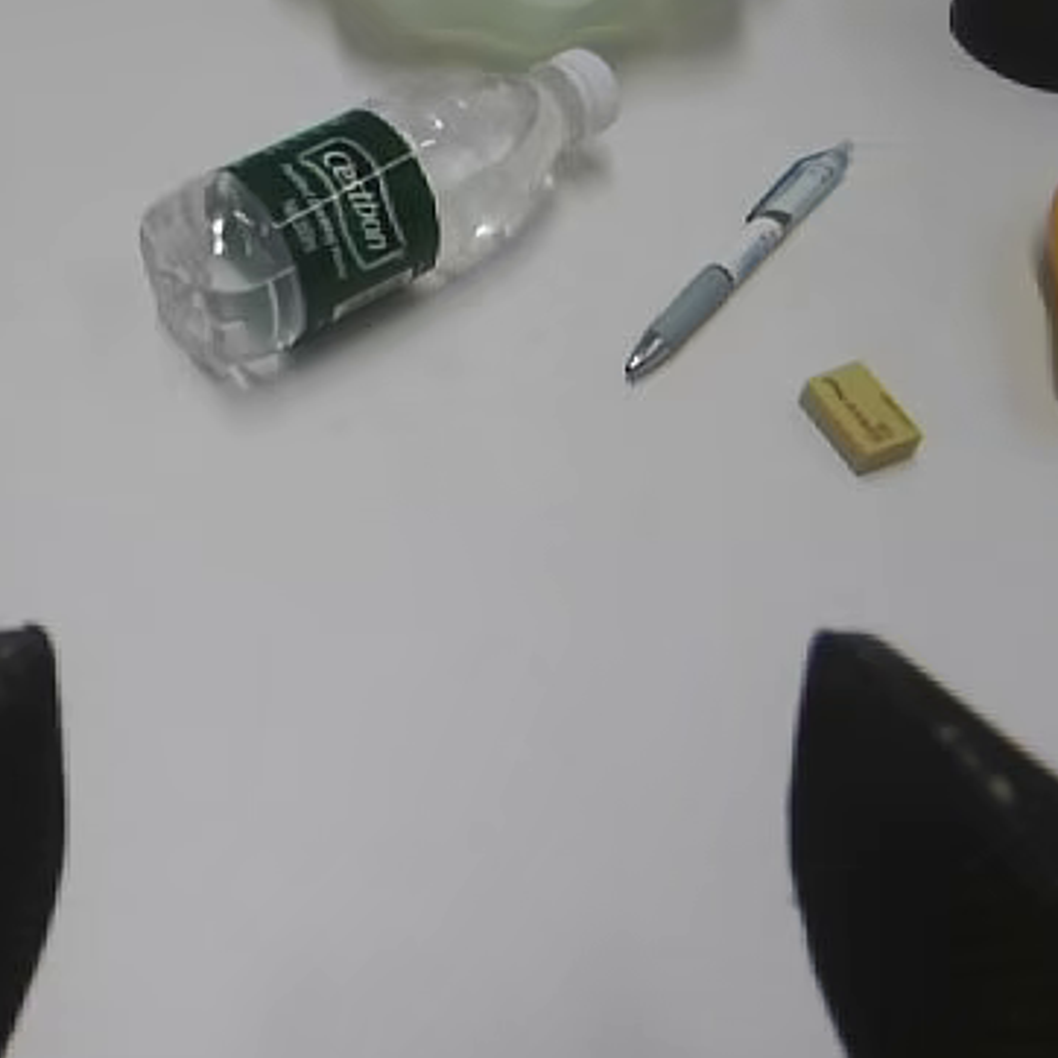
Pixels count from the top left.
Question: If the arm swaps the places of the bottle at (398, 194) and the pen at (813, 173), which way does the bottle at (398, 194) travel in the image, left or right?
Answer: Right.

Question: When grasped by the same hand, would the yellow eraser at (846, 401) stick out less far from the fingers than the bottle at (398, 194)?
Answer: Yes.

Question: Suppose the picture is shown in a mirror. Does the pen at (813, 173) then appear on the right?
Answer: No.

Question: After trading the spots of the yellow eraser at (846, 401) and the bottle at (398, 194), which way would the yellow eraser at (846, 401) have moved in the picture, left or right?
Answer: Left.

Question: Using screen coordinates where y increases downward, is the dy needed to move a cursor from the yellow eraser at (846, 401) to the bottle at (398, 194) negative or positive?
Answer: Negative.

